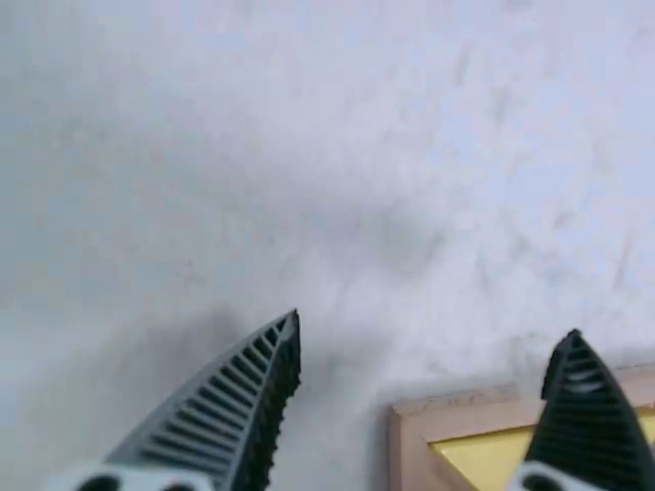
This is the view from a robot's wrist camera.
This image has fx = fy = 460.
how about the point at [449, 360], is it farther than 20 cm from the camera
no
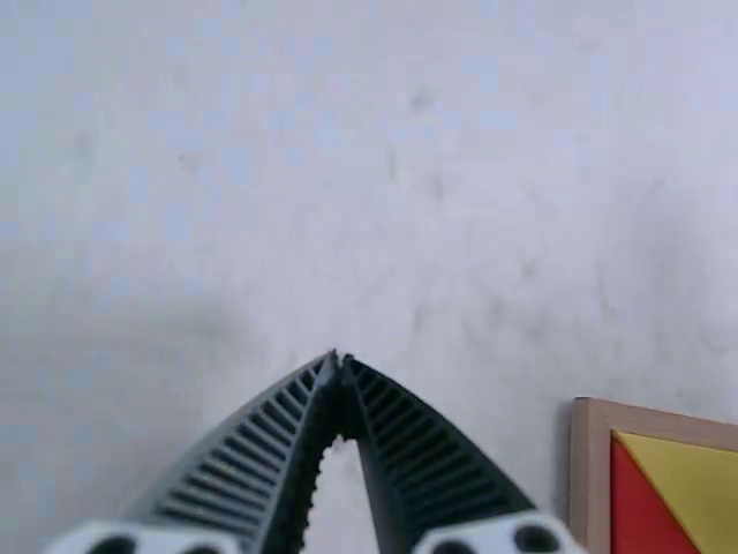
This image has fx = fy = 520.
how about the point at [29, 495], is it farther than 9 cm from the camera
yes
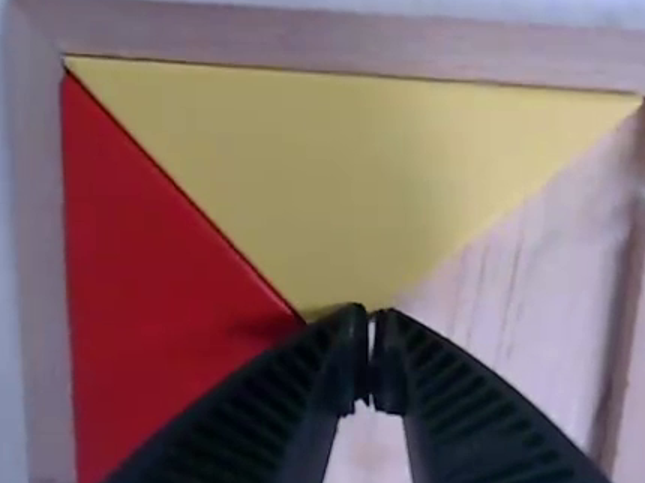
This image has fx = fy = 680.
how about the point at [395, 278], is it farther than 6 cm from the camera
yes
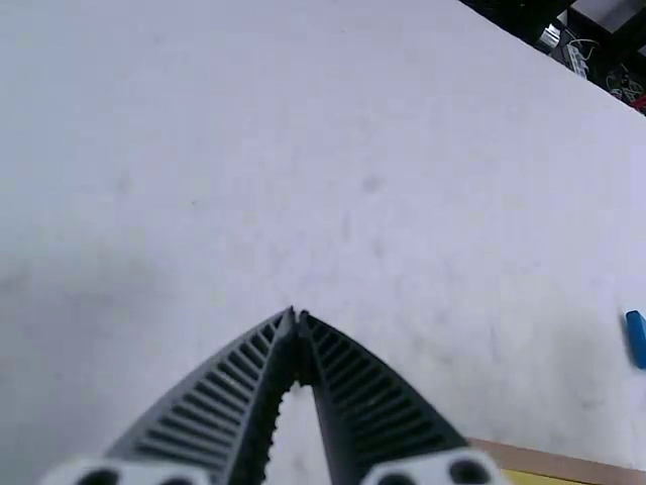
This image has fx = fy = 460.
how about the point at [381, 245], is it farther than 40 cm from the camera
no
